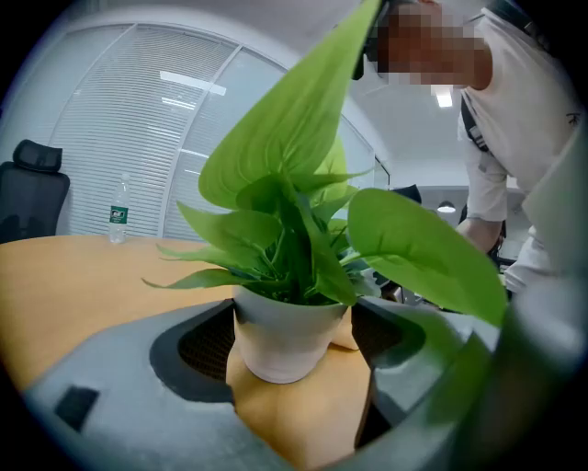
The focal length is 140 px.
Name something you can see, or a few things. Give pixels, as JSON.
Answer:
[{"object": "white flower pot", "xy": [287, 342]}]

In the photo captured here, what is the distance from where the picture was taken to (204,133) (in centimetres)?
65.3

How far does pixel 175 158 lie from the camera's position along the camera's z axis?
0.575 m

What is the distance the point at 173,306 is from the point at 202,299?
50mm

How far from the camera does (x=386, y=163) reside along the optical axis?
214.8 centimetres

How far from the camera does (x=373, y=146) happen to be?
1852 mm

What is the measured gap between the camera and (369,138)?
5.846 feet

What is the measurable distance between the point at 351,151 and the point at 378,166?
3.243 ft

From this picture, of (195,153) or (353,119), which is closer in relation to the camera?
(195,153)

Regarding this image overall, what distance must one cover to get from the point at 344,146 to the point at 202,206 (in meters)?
1.608

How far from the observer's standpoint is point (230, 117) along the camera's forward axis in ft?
2.355

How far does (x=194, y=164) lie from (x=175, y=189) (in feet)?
0.608

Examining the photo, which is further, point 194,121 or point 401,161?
point 401,161

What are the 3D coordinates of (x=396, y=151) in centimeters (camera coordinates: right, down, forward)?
(200.8, -161.5, 212.8)

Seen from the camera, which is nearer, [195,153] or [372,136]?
[195,153]

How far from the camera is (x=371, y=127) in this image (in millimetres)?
1808

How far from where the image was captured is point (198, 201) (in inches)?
27.62

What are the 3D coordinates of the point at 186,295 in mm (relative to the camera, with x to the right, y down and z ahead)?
(-176, 102, 181)
